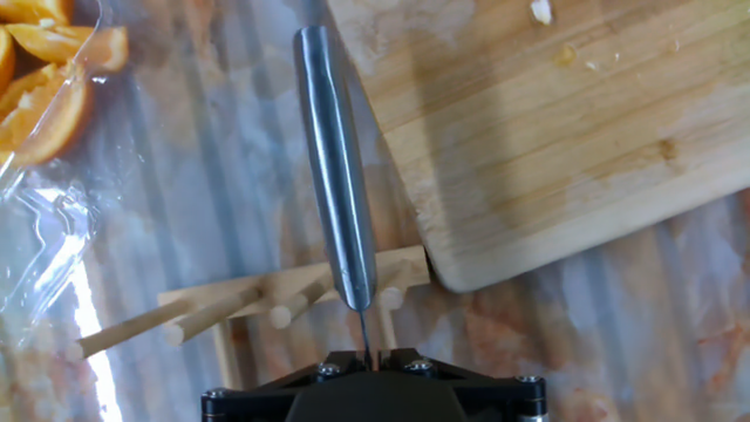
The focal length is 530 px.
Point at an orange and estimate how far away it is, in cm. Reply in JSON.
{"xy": [42, 127], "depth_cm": 29.9}
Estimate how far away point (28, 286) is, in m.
0.332
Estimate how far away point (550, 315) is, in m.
0.298
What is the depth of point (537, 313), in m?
0.298
